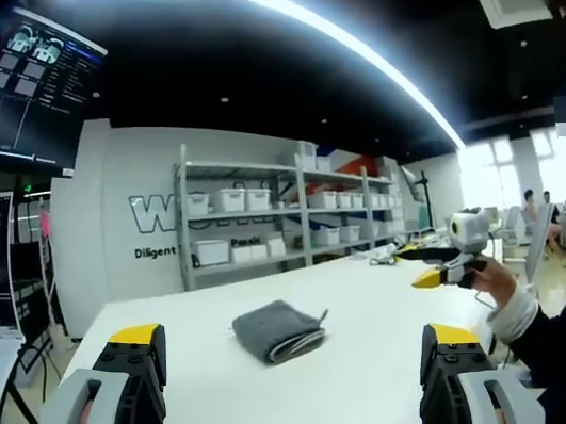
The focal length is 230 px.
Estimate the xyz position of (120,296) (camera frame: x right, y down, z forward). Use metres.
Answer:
(-1.919, 0.948, 2.010)

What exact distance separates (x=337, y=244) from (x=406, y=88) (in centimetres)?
245.0

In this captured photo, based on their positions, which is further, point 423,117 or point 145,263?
point 423,117

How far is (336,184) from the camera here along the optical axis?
4217mm

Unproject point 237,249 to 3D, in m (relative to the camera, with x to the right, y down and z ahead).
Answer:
(-0.555, 0.451, 2.663)

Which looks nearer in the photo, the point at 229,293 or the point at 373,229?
the point at 229,293

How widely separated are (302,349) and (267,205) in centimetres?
225.6

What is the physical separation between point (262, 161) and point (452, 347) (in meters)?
3.556

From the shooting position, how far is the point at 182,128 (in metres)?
2.803

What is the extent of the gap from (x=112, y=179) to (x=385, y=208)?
4704mm

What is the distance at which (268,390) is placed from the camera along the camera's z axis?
291 mm

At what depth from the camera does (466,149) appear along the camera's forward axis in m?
4.075

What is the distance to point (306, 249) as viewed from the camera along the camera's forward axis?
2.881 metres

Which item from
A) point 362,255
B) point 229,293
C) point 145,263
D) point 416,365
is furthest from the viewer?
point 145,263

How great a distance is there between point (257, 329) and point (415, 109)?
13.440 feet

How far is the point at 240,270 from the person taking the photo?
2.924m

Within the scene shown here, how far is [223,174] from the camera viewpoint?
278.0 centimetres

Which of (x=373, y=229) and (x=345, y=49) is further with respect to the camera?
(x=373, y=229)

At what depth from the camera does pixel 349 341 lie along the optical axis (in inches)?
17.04

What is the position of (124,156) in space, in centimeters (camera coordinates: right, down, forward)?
(-199.7, -73.9, 227.2)

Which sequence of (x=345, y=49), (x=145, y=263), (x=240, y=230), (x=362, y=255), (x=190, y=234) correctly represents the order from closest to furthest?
1. (x=362, y=255)
2. (x=345, y=49)
3. (x=145, y=263)
4. (x=190, y=234)
5. (x=240, y=230)

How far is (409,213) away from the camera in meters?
4.977

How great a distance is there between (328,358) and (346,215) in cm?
413.5
